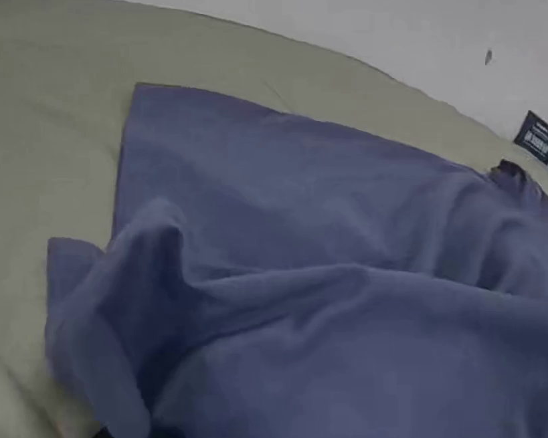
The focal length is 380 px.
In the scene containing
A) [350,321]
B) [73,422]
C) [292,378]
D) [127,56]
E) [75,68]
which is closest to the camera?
[73,422]

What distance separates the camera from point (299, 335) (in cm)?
15.8

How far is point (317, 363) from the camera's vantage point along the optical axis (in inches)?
6.06

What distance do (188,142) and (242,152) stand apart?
36 millimetres

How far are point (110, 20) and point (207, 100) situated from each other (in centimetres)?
38.1

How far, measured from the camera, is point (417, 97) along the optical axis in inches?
33.48

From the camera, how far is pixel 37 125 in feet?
0.706

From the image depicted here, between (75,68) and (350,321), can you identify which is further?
(75,68)

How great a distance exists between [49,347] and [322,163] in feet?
0.706

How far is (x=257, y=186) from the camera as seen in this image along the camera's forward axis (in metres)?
0.230

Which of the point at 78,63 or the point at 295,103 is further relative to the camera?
the point at 295,103

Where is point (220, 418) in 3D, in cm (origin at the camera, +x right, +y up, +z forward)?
(-1.6, -7.1, 12.3)

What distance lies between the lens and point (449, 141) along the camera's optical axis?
0.590 meters

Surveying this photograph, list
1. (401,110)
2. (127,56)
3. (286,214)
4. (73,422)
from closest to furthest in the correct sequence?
1. (73,422)
2. (286,214)
3. (127,56)
4. (401,110)

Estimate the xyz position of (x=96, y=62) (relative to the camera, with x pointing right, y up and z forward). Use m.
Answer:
(-0.165, 0.164, 0.334)

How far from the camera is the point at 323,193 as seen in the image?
247mm

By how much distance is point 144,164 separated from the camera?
0.212 m

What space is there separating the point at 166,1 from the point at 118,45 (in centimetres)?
56.1

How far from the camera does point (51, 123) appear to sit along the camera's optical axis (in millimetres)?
221

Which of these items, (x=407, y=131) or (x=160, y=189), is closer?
(x=160, y=189)

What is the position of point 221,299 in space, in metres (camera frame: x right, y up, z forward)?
(-0.020, -0.032, 0.148)

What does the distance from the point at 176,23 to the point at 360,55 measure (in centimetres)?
51.9

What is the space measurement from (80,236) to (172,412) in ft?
0.298
